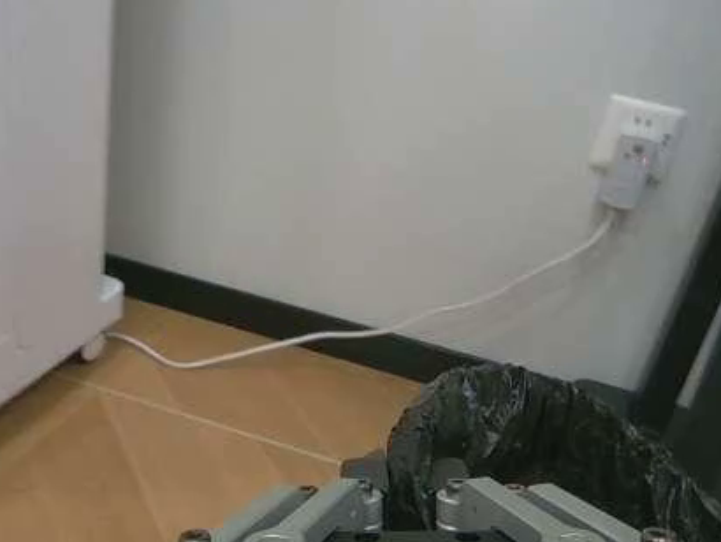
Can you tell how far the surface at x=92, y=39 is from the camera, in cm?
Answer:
approximately 69.4 centimeters
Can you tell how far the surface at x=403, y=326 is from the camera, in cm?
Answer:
approximately 96.3 centimeters
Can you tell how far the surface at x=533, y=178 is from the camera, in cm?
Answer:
approximately 87.3 centimeters
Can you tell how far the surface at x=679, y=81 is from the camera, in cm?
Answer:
approximately 79.8 centimeters
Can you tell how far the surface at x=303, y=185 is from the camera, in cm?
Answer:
approximately 95.0 centimeters
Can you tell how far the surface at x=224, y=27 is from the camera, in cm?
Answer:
approximately 90.5 centimeters
